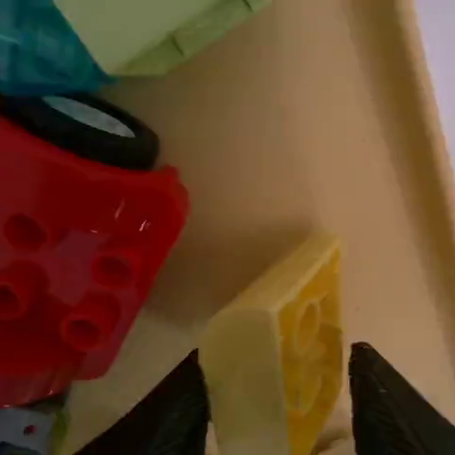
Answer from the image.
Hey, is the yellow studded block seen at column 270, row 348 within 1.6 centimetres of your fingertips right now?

Nope

